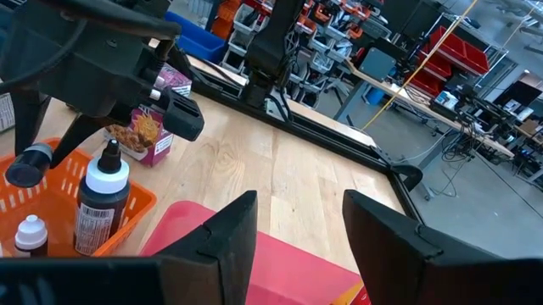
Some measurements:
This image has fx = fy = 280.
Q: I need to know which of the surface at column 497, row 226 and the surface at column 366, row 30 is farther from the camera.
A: the surface at column 497, row 226
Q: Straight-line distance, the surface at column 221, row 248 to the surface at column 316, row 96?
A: approximately 7.6 ft
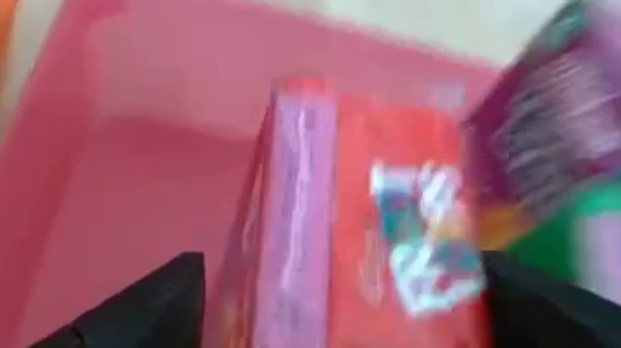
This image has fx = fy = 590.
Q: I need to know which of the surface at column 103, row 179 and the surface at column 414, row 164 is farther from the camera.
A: the surface at column 103, row 179
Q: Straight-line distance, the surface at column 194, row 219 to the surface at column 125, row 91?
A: approximately 0.2 ft
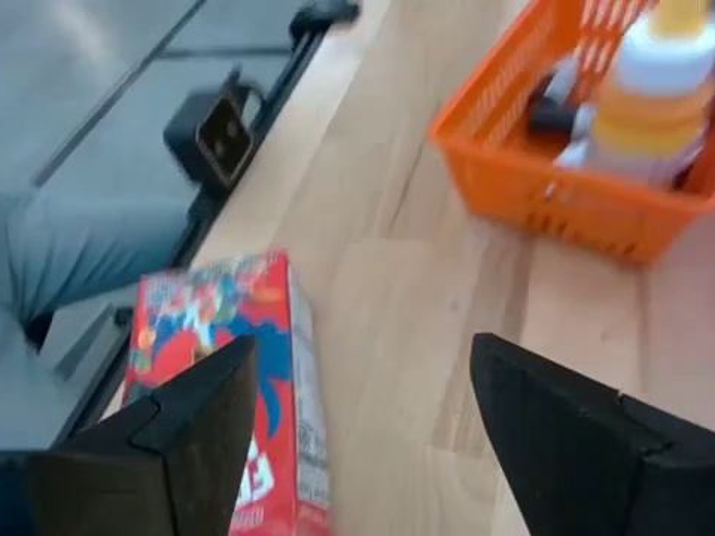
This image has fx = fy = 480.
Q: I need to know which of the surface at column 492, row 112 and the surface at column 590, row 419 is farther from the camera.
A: the surface at column 492, row 112
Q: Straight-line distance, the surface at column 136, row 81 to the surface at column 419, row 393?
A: approximately 8.1 ft
